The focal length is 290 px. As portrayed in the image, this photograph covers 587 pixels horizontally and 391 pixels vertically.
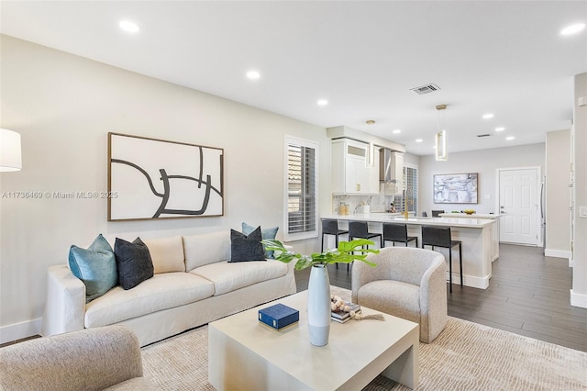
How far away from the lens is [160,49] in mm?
2852

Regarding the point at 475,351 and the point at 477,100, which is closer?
the point at 475,351

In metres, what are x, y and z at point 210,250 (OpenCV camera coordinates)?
(-1.02, 0.67, 3.61)

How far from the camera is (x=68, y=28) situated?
8.23ft

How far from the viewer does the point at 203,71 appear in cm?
334

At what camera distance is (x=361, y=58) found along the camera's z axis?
3.04 metres

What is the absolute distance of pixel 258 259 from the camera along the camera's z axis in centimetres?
363

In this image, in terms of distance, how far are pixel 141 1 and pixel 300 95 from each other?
2312 millimetres

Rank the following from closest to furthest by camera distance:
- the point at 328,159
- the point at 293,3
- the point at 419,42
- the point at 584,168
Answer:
1. the point at 293,3
2. the point at 419,42
3. the point at 584,168
4. the point at 328,159

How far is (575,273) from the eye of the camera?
344 cm

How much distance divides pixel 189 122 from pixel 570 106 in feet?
18.7

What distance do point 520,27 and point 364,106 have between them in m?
2.30

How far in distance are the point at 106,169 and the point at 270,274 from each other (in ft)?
7.02

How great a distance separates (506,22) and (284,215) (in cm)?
371

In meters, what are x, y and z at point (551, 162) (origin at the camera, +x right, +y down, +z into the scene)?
(5.41, -0.68, 6.18)

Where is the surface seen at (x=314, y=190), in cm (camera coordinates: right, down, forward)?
(40, -10, 572)

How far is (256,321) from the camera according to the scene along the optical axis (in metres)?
2.08

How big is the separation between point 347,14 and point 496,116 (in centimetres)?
418

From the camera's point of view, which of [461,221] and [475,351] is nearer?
[475,351]

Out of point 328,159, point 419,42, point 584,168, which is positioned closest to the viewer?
point 419,42

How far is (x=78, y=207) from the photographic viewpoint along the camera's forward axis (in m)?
2.97

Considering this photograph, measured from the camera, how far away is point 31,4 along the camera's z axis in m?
2.20

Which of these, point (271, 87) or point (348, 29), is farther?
point (271, 87)
